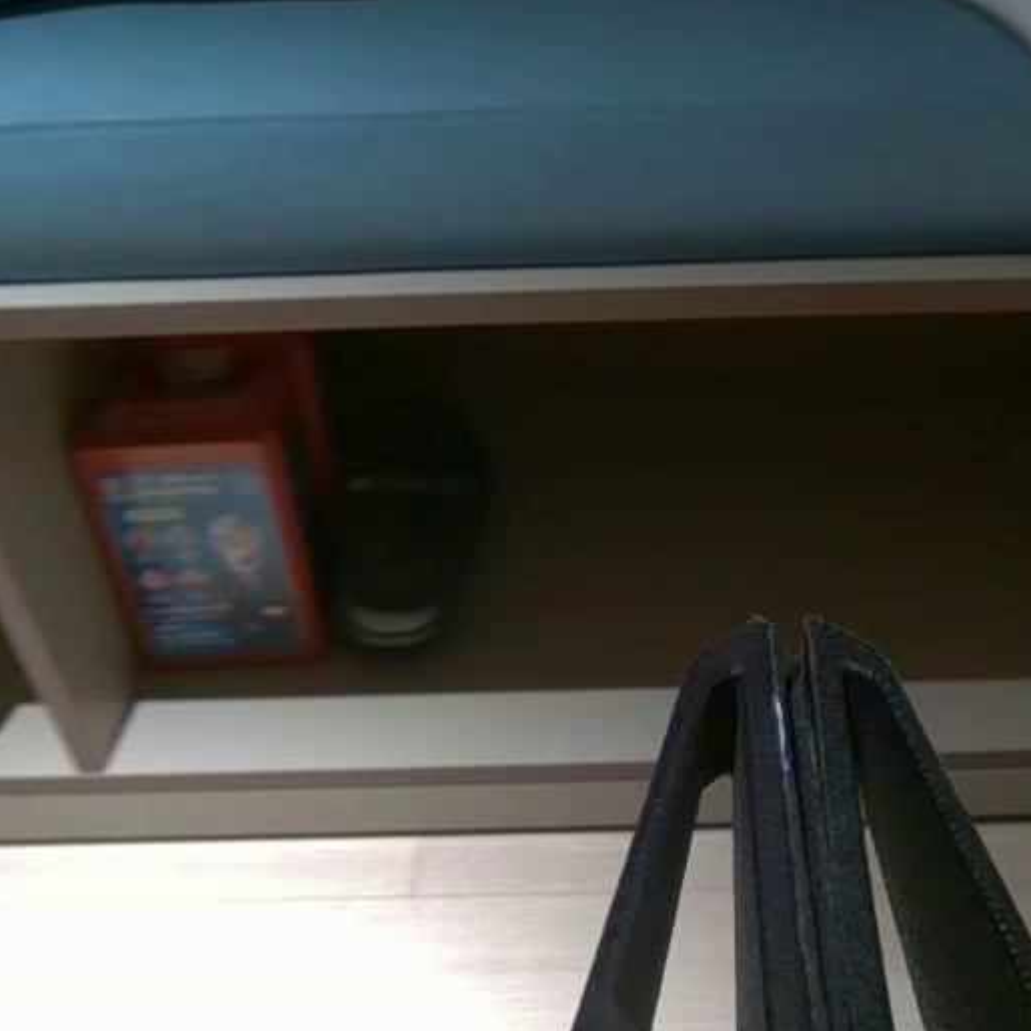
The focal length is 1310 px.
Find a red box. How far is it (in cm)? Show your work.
Position in the image: (199, 455)
Opposite edges: (88, 511), (325, 495)
Size in the image = sqrt((325 - 88)^2 + (511 - 495)^2) = 238 px
Real size: about 15.9 cm
Depth = focal length * real size / size in the image = 1310 * 15.9 / 238 = 87.5 cm
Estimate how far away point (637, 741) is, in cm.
91.0
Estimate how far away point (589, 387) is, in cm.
120.8
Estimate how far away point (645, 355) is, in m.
1.24
